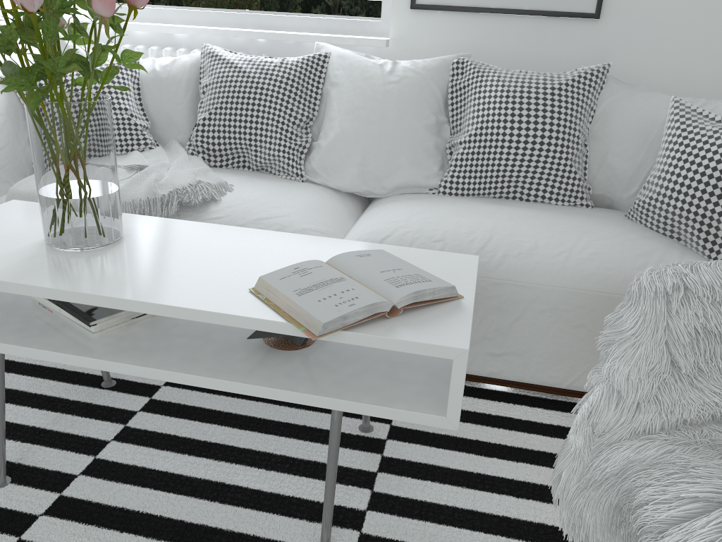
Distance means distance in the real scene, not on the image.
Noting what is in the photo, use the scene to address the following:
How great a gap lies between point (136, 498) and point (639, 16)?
2.32 m

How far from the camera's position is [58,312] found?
1.33 meters

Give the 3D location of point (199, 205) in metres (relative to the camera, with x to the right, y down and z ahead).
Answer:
(-0.49, -0.20, 1.92)

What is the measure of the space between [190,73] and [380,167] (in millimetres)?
862

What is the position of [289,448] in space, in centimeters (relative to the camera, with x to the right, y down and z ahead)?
(-18, 44, 156)

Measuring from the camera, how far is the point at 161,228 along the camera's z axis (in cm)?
149

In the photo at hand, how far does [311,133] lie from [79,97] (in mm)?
1045

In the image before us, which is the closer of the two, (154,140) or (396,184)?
(396,184)

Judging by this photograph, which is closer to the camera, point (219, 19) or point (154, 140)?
point (154, 140)

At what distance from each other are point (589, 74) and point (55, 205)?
1.67m

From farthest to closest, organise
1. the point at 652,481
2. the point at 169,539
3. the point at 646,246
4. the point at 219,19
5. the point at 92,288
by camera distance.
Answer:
the point at 219,19 > the point at 646,246 > the point at 169,539 > the point at 92,288 > the point at 652,481

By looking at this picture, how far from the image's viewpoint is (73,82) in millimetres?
1336

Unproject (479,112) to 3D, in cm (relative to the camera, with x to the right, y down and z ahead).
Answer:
(39, -53, 208)

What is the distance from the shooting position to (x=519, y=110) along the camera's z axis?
2030 mm

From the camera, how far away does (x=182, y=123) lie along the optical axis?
7.78ft

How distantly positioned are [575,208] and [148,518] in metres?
1.52

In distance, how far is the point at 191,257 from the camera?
52.2 inches

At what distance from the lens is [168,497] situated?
4.53 feet

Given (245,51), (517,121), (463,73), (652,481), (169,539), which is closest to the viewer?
(652,481)

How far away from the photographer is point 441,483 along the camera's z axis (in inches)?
57.8

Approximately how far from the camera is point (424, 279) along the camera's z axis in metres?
1.19

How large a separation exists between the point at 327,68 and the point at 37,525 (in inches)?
67.3

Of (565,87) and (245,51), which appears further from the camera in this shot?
(245,51)
